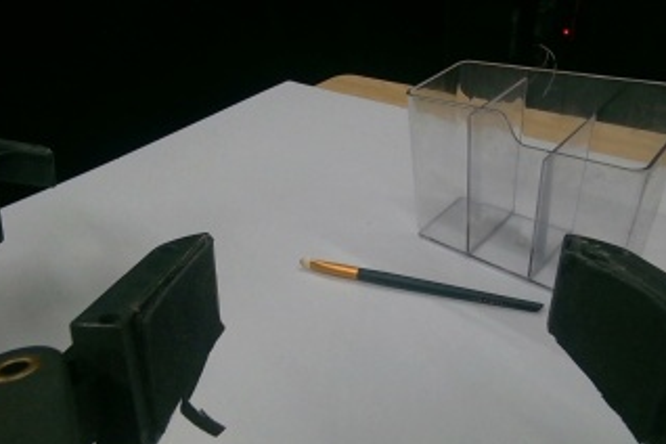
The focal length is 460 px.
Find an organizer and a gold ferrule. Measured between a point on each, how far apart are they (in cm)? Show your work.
Organizer: pixel (533, 118), depth ≈ 27.0 cm
Gold ferrule: pixel (329, 267), depth ≈ 29.6 cm
Gap in the image plane ≈ 15.1 cm
Depth gap = 29.6 − 27.0 = 2.6 cm
Total distance = √(gap in the image plane² + depth gap²) = √(15.1² + 2.6²) = 15.3 cm
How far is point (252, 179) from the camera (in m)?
0.42
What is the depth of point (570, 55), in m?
1.75
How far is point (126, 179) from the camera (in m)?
0.46
